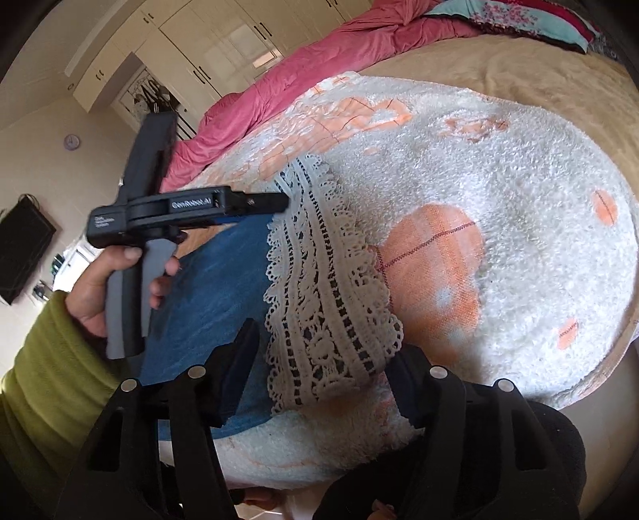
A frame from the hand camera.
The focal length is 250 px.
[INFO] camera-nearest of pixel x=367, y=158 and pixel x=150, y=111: pixel x=367, y=158
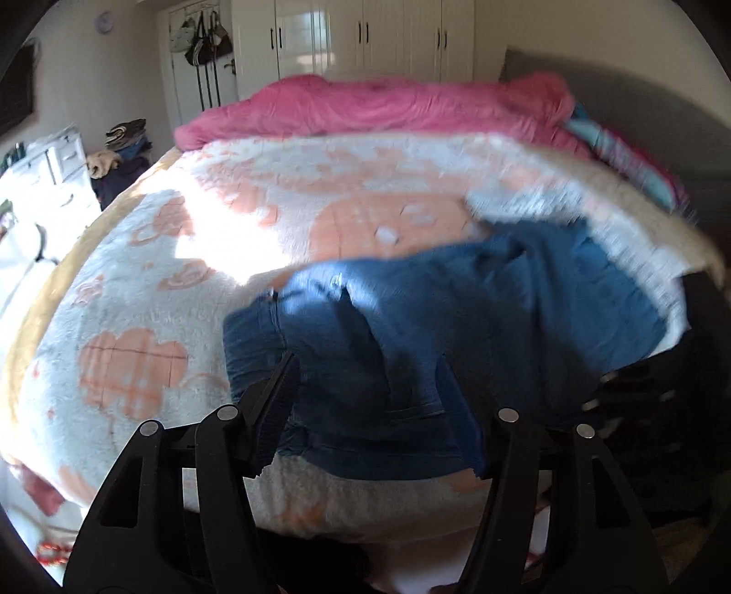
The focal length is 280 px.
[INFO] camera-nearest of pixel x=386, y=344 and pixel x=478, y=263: pixel x=386, y=344
